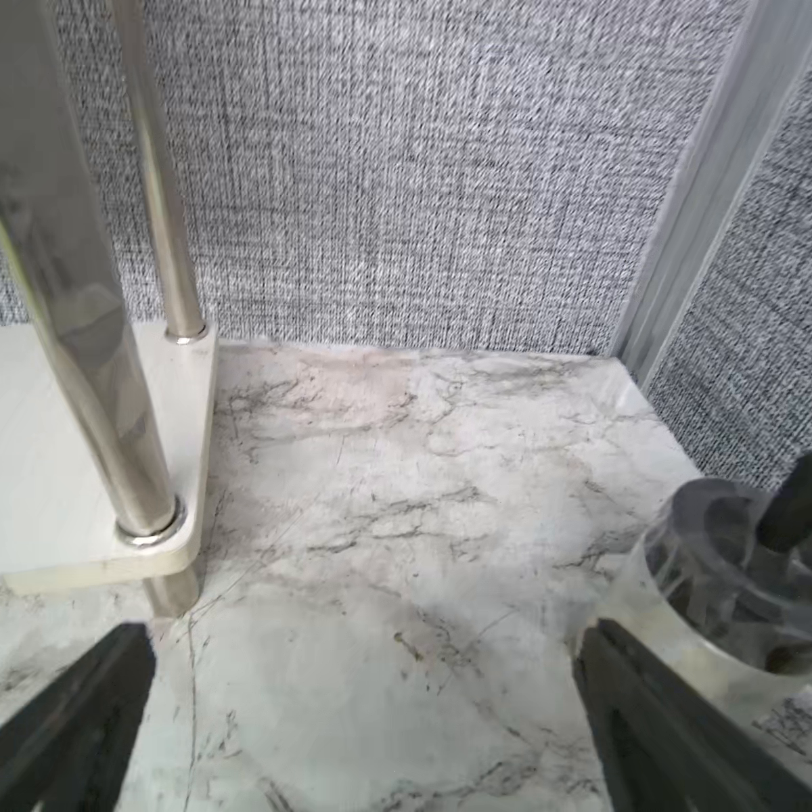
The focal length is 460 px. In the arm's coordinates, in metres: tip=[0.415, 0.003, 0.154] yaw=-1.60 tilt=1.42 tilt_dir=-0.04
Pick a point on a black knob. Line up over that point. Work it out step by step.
Black knob: at (808, 500)
Where the gripper would land: below the image
Offset right in the image ≈ 0.144 m
Offset up in the image ≈ 0.053 m
Image right, in the arm's axes = (cos(yaw), sin(yaw)) = (cos(-1.60), sin(-1.60)) = (-0.029, -1.000)
Image up, in the arm's axes = (-sin(yaw), cos(yaw)) = (1.000, -0.029)
Move = offset right × image right + offset up × image up = 0.144 × (-0.029, -1.000) + 0.053 × (1.000, -0.029) = (0.049, -0.146) m
Target = tip + move = (0.415, 0.003) + (0.049, -0.146) = (0.464, -0.143) m
Length of the move = √(0.049² + (-0.146)²) = 0.154 m
Lined up already (within 0.02 m)? 0.154 ≥ 0.02, so no
